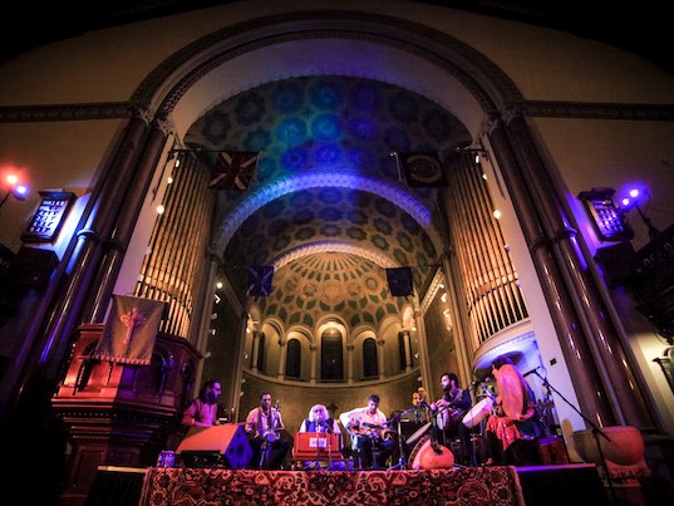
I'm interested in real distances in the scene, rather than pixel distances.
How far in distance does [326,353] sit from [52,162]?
57.6ft

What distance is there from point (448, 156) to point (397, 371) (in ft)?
42.0

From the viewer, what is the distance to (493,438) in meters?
5.45

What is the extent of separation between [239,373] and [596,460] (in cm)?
1274

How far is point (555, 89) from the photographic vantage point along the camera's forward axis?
8.23m

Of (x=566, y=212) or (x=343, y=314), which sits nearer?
(x=566, y=212)

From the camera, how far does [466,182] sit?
1162 centimetres

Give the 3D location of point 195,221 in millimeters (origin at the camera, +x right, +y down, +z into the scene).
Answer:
(-4708, -1033, 11558)

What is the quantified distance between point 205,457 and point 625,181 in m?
8.31

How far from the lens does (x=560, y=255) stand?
5.82m

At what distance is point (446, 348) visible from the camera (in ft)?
42.6

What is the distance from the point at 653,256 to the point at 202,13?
478 inches

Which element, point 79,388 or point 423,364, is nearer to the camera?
point 79,388

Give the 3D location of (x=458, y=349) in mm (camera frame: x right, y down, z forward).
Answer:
(3918, 3115, 11079)

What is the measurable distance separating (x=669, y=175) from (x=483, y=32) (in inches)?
231

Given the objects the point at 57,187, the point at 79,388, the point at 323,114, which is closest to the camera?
the point at 79,388

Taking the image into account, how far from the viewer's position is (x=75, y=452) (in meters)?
3.64

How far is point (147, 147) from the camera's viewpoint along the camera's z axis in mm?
7482

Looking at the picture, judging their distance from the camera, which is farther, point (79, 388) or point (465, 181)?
point (465, 181)

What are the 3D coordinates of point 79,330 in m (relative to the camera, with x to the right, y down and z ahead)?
(-3.33, 1.01, 4.46)

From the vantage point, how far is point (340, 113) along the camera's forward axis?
12.7 meters

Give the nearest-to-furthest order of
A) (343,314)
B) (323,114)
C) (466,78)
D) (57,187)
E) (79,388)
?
(79,388), (57,187), (466,78), (323,114), (343,314)
